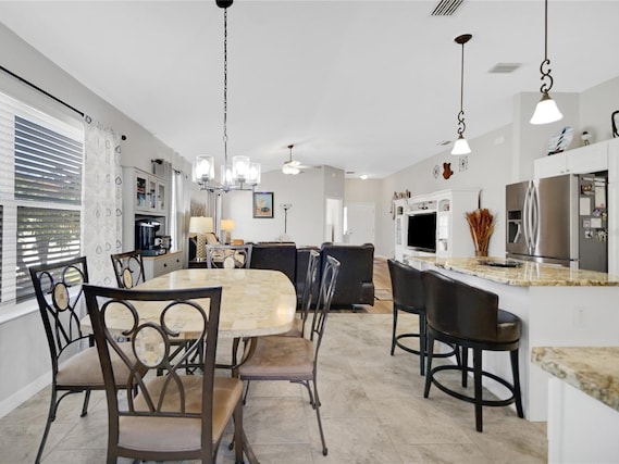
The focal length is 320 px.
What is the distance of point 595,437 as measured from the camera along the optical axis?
0.61 meters

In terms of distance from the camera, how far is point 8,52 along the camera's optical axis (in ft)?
6.50

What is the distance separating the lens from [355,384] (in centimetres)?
244

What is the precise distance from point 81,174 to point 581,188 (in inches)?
188

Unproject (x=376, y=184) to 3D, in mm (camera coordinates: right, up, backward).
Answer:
(2201, 1578, -10793)

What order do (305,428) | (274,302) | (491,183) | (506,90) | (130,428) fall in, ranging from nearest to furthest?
(130,428) < (274,302) < (305,428) < (506,90) < (491,183)

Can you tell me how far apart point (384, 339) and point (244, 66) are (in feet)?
10.00

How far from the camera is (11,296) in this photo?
2121 millimetres

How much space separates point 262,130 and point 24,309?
158 inches

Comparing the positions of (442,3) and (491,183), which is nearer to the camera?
(442,3)

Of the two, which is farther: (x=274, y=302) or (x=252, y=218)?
(x=252, y=218)

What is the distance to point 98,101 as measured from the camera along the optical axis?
3.12m

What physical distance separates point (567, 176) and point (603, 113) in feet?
3.34

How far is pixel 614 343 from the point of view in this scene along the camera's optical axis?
2.01 meters

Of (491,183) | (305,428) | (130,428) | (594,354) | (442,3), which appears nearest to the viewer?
(594,354)

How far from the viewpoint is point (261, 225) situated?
885cm

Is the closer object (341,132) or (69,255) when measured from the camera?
(69,255)

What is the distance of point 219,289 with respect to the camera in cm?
99

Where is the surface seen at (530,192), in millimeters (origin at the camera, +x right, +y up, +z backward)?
(2410, 430, -3663)

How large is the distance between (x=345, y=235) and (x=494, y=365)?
324 inches

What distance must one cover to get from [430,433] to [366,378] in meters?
0.69

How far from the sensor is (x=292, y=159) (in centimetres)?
779

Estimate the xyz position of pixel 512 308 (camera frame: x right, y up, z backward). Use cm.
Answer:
(129, -49, -213)
